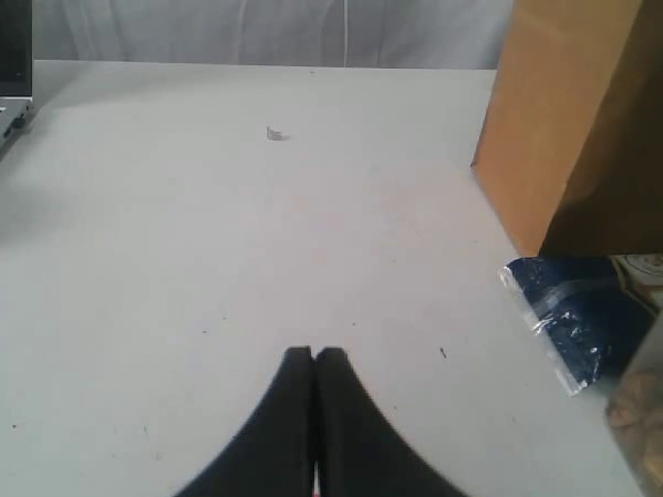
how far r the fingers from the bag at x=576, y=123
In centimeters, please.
27.7 cm
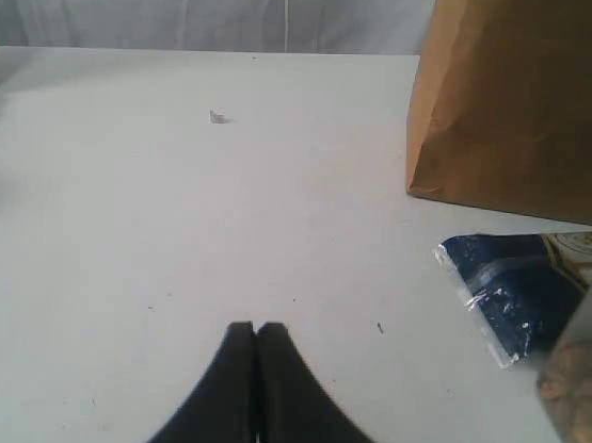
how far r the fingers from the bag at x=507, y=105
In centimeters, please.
30.4 cm
